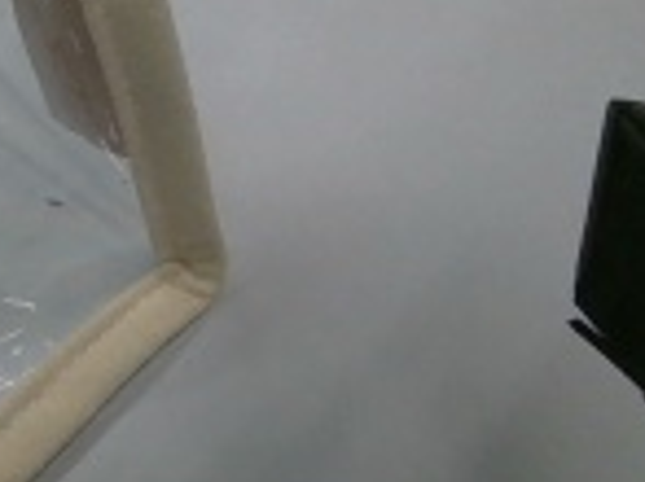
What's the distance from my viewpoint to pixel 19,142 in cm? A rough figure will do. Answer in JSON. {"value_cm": 17}
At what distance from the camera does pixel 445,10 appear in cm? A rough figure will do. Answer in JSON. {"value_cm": 20}
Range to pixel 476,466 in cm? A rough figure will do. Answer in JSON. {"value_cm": 14}
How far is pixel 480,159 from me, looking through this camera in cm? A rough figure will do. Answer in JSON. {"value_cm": 17}
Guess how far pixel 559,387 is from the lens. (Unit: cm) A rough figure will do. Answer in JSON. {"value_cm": 15}
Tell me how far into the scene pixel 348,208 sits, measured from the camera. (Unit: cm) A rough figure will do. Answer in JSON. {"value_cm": 17}
